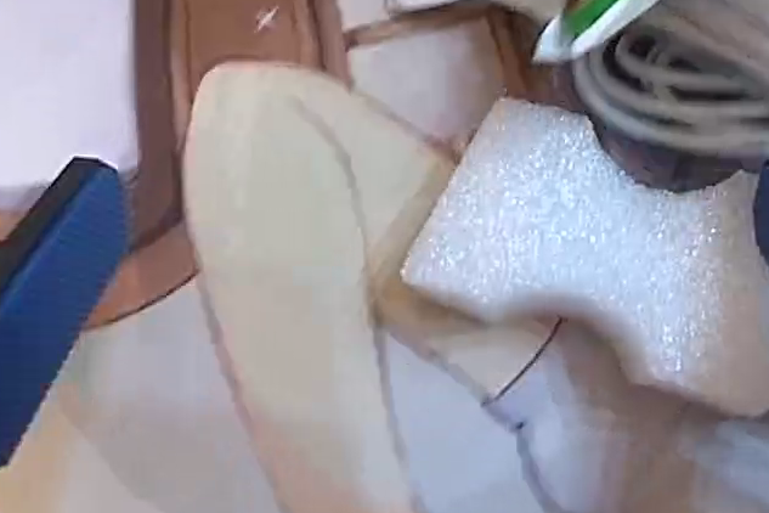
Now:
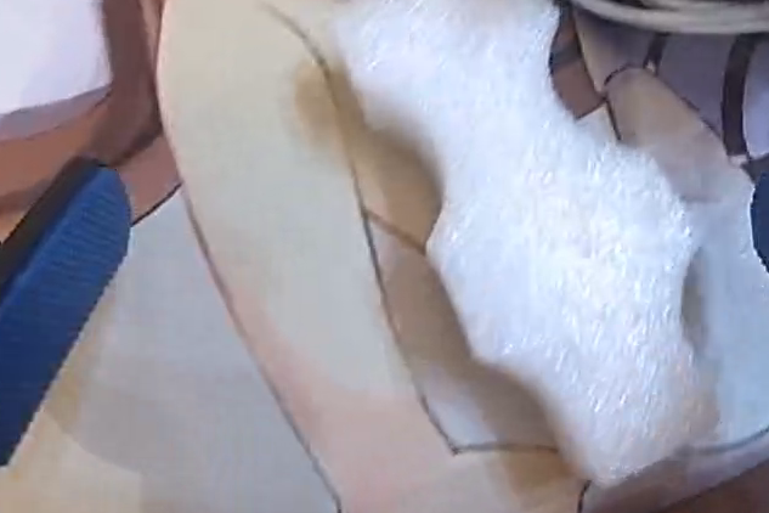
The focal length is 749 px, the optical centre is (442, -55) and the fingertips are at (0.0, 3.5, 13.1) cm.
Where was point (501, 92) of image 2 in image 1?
[520, 198]
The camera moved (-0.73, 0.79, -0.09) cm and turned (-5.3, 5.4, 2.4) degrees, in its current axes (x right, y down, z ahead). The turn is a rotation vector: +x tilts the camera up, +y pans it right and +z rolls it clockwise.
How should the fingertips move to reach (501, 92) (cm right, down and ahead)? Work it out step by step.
Match in image 1: (520, 198)
Lens distortion: too large to triangulate
Depth ≈ 13.0 cm
Right of the camera = (x - centre x) · depth / focal length = (501 - 442) · 13.0 / 749 = 1.0 cm
Down from the camera = (y - centre y) · depth / focal length = (92 - (-55)) · 13.0 / 749 = 2.6 cm
From the fingertips = (right, down, depth) - fingertips = (1.0, 2.6, 13.0) - (0.0, 3.5, 13.1) = (1.0, -0.9, -0.1) cm
Between the fingers? yes
